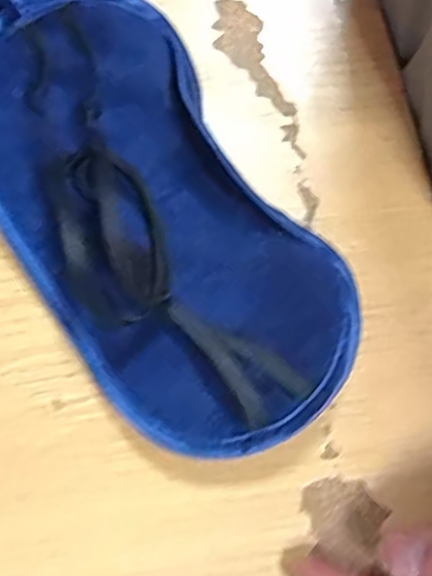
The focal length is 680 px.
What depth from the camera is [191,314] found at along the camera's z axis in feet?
0.779

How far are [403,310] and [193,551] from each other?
0.111 m

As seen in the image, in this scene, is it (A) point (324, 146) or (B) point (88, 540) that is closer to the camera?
(B) point (88, 540)

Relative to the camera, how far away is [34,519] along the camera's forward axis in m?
0.227

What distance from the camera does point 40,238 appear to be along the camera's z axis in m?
0.245

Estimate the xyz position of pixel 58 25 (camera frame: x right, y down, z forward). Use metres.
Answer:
(-0.056, -0.092, 0.232)

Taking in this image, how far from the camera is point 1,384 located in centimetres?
23.8

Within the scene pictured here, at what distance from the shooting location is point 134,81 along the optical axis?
24.6 centimetres

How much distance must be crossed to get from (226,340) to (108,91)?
0.101 m

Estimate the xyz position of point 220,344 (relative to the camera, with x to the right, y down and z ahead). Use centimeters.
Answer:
(0.2, 1.9, 23.4)

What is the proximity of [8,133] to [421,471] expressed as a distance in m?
0.187

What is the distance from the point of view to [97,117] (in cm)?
24.7

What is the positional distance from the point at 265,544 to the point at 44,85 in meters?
0.175

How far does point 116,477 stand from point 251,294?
2.98 inches

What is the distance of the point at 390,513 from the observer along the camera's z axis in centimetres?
23.4

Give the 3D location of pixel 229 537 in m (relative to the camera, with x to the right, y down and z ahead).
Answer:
(0.005, 0.081, 0.231)

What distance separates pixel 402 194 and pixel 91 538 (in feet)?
0.544

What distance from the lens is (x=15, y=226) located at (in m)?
0.245

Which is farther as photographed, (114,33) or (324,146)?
(324,146)

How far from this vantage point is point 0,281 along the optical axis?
0.248m
